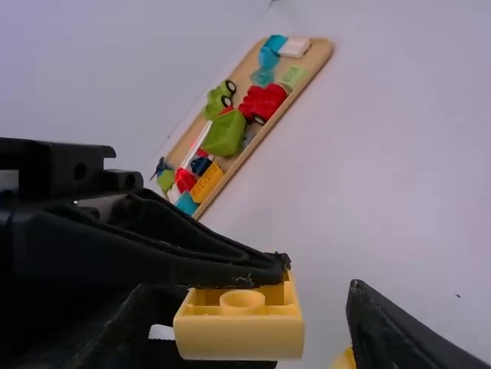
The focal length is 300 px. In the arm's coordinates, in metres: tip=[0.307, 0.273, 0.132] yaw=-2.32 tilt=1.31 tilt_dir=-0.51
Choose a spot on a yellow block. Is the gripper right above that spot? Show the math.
Yellow block: at (239, 337)
Spot straight below the gripper: (248, 298)
Error right in the image ≈ 0.009 m, ignoring height (the point only appears left of the landing spot because of the viewpoint)
Error up in the image ≈ -0.017 m
Image right, in the arm's axes = (cos(yaw), sin(yaw)) = (cos(-2.32), sin(-2.32)) = (-0.681, -0.732)
Image up, in the arm's axes = (-sin(yaw), cos(yaw)) = (0.732, -0.681)
Move = error right × image right + error up × image up = 0.009 × (-0.681, -0.732) + (-0.017) × (0.732, -0.681) = (-0.019, 0.005) m
Goal = tip + move = (0.307, 0.273) + (-0.019, 0.005) = (0.288, 0.278) m
Distance to move = √((-0.019)² + 0.005²) = 0.01965 m
Lined up (within 0.02 m)? 0.01965 < 0.02, so yes
